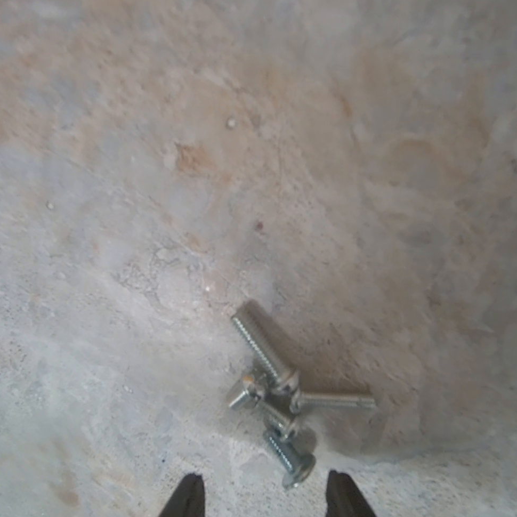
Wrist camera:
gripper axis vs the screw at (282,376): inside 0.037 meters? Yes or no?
yes
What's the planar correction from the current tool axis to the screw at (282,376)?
right by 0.004 meters, then up by 0.023 meters
